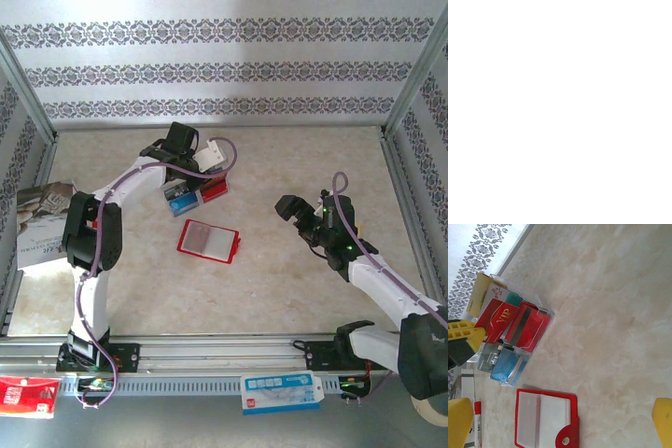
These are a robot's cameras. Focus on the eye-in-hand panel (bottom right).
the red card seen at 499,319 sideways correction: left by 10.2 centimeters
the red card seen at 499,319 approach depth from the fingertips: 21.4 centimeters
